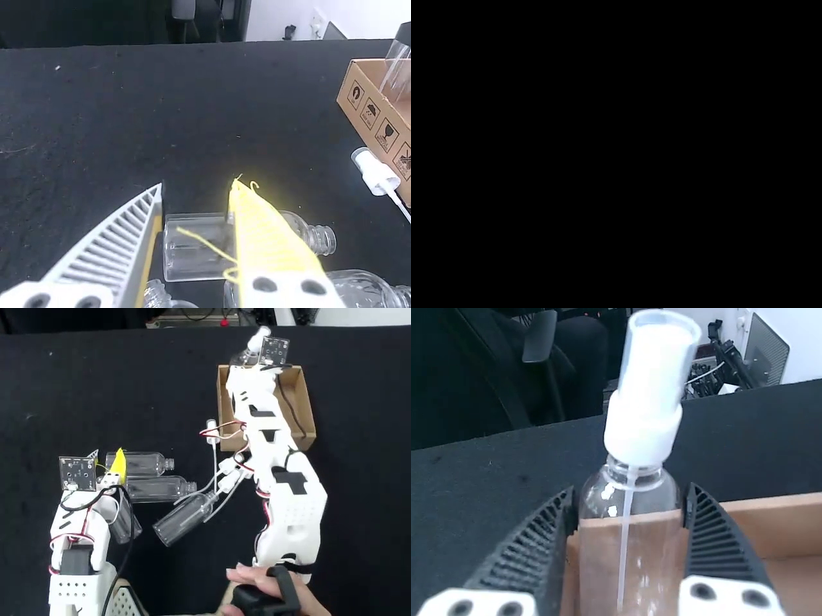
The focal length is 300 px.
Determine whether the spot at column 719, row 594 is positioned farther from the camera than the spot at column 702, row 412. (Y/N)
N
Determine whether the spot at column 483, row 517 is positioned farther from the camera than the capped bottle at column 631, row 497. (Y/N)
Y
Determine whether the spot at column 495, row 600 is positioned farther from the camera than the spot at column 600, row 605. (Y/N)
N
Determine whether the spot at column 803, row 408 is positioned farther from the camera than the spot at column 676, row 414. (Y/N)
Y
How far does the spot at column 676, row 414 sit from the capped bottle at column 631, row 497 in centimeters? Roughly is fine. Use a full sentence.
Going straight from the capped bottle at column 631, row 497 to the spot at column 676, row 414 covers 3 centimetres.
